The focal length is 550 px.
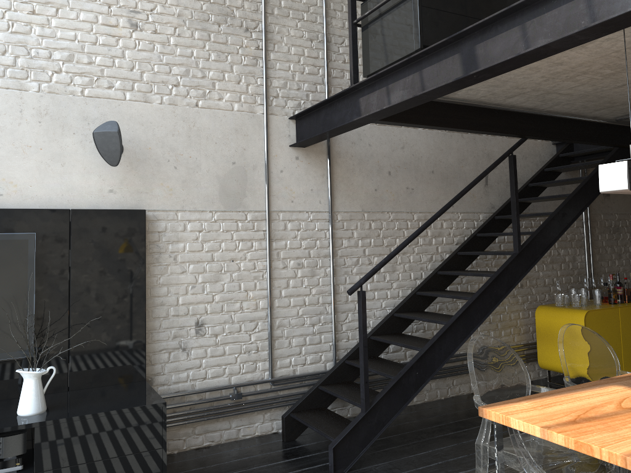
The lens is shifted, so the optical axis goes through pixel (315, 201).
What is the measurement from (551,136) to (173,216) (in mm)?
3078

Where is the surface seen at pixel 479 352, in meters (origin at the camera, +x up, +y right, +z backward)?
(-0.78, 0.84, -2.81)

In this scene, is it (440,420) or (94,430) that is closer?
(94,430)

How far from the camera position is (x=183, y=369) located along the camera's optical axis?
3.93m

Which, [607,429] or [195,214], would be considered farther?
[195,214]

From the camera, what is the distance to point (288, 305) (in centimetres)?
436

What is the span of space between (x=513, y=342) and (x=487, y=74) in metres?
3.68

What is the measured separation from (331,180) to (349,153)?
1.07 ft

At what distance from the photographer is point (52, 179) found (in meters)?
3.63

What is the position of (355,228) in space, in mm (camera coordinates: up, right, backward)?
(-240, 344, -4719)

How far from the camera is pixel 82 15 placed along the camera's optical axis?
3.81m

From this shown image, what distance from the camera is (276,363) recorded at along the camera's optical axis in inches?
169

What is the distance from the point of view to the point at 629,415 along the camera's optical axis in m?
2.18

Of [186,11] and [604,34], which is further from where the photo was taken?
[186,11]

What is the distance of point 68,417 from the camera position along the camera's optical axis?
2944 millimetres

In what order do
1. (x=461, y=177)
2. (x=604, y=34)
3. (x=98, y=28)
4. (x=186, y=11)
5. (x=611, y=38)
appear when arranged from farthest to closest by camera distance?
(x=461, y=177) → (x=186, y=11) → (x=98, y=28) → (x=611, y=38) → (x=604, y=34)

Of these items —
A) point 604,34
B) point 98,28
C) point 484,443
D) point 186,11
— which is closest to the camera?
point 604,34

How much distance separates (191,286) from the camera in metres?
4.01

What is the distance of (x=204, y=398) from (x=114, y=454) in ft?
3.33

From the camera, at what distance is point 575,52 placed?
3044 mm

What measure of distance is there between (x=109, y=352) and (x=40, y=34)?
7.16 feet

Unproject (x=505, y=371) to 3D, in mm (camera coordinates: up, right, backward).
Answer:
(-882, 983, -2819)

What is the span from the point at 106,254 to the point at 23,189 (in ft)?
2.19
